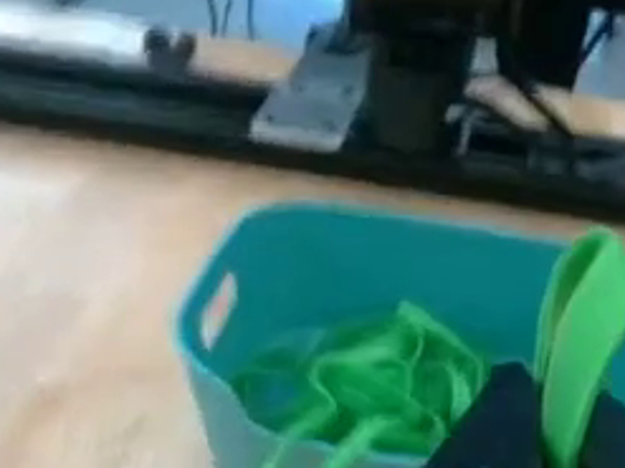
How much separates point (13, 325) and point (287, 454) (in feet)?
0.496

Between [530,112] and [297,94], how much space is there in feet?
0.492

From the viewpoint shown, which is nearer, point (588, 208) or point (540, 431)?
point (540, 431)

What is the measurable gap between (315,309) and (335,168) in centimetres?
13.5

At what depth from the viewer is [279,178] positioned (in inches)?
17.92

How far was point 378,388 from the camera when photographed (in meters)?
0.277

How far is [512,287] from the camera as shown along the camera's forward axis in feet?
1.017

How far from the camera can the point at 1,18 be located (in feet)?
2.060

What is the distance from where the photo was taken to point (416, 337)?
295 mm

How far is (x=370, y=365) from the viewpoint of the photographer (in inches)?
11.17

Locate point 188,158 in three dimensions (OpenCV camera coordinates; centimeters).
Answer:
(-6.5, -4.1, 47.0)

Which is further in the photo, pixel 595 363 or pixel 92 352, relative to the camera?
pixel 92 352

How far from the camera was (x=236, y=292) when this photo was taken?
31.5cm

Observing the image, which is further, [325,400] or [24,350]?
[24,350]

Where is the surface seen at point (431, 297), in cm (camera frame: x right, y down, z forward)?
(4.8, 2.5, 32.1)

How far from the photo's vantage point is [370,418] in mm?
268

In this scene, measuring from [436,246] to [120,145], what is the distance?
0.230m

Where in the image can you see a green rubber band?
(583, 357)
